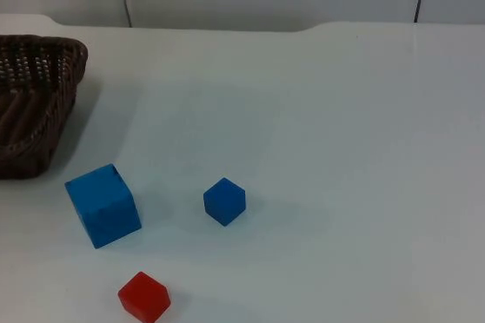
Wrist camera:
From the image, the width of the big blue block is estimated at 0.049 metres.
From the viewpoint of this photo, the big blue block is 0.470 metres away.
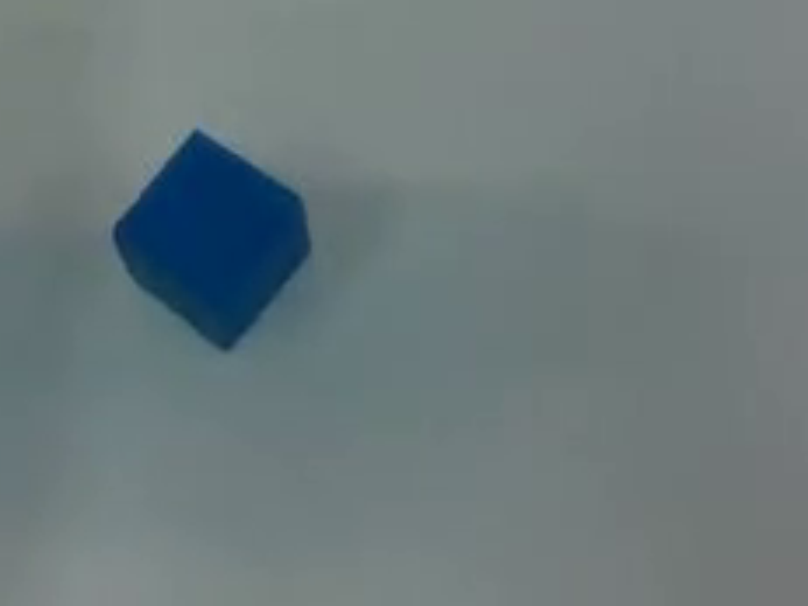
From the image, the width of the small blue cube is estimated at 0.036 metres.
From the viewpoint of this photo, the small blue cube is 0.433 metres away.
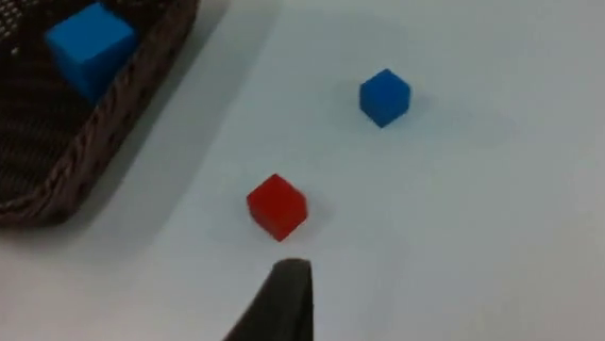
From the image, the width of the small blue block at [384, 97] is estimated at 0.042 metres.
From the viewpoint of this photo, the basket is 0.519 metres away.
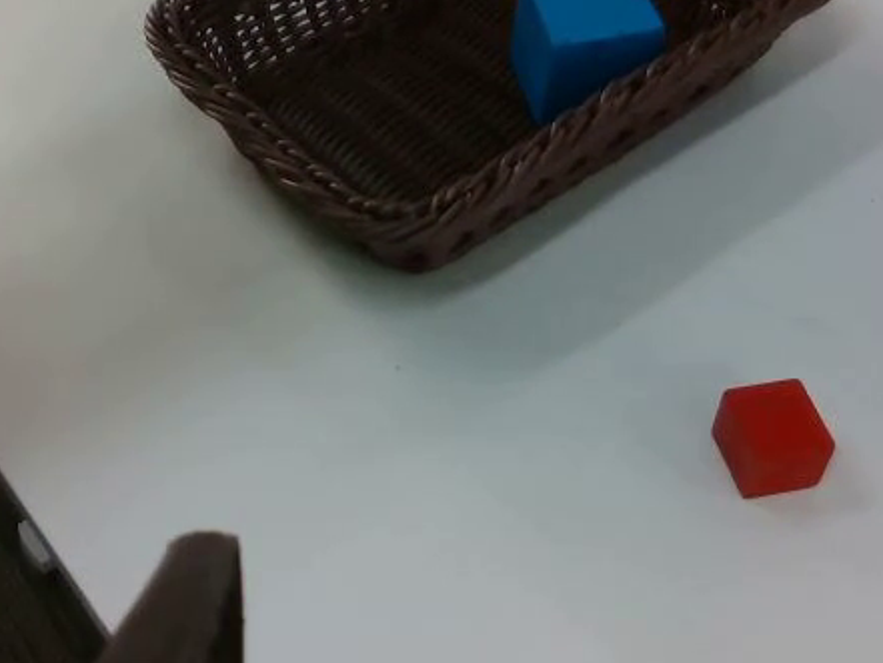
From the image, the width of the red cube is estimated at 0.038 metres.
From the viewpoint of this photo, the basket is 0.532 metres away.
